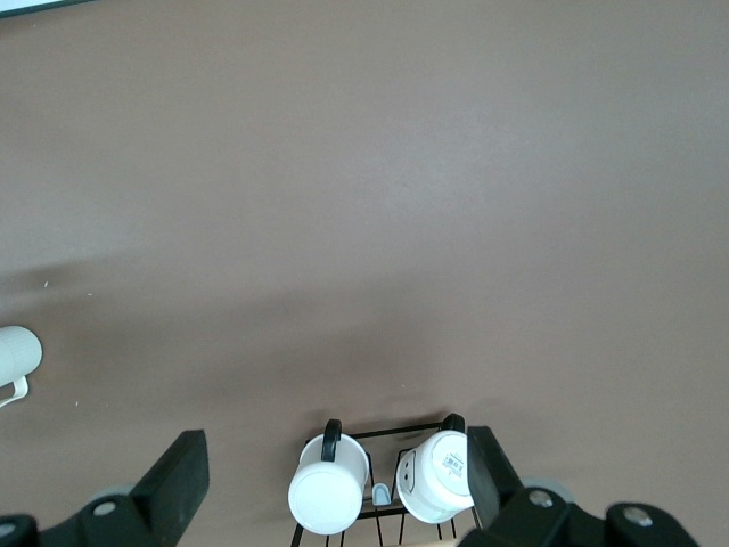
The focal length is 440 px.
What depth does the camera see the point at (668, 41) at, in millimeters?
The point at (668, 41) sits about 568 mm away.
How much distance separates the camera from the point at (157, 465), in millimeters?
The camera is 124 mm from the point at (157, 465).
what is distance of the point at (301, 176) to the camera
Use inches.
It's roughly 23.9 in from the lens.
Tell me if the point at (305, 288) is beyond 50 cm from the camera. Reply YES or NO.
YES.
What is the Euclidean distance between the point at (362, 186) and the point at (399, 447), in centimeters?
Roughly 38.0 cm.
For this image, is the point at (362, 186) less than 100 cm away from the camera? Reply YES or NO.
YES.
